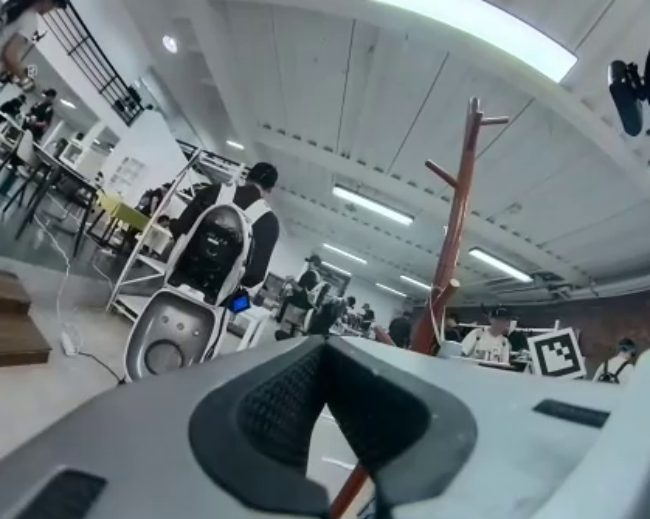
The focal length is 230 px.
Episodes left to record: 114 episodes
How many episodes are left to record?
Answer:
114 episodes
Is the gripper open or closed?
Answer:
The gripper looks partly open, with a gap between its dark fingers.
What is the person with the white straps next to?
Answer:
An open backpack-like case with a grey shell
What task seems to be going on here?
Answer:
It isn't clear, but the gripper is facing a brown wooden stand with pegs, perhaps to hang something on it or take something off.
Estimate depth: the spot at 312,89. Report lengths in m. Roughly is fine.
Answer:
Roughly 2.0 m from the viewpoint.
